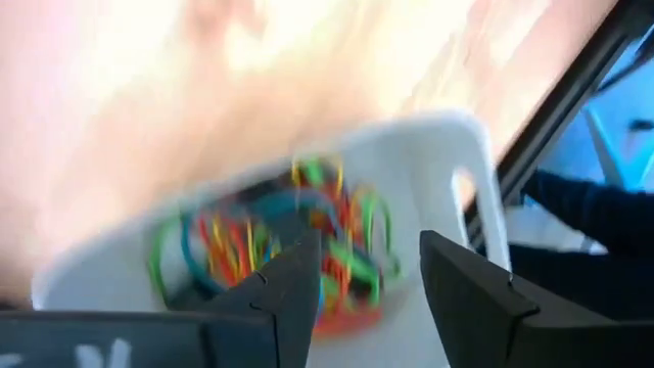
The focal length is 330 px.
Input: Report the depth value at point (75, 182). Reply in plain English.
Output: 0.184 meters, roughly.
Input: How far is point (78, 97) from me, looking through this camera? Reply in plain English.
Output: Approximately 0.175 meters.
Input: Please report the distance between the lens and point (421, 199). Reply in plain English.
Output: Its depth is about 0.230 meters.
